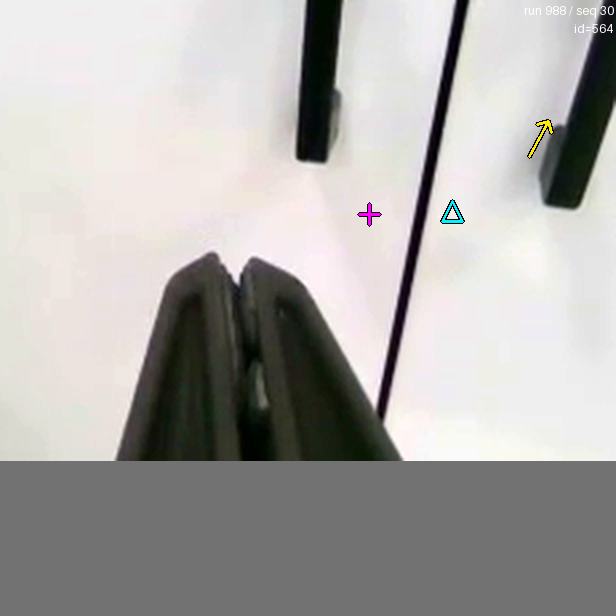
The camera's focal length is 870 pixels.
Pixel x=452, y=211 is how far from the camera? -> I'd estimate 28.6 cm.
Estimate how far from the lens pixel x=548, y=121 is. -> Approximately 26.4 cm.
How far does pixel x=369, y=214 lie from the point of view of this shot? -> Its depth is about 29.6 cm.
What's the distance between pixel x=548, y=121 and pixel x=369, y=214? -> About 6.4 cm.
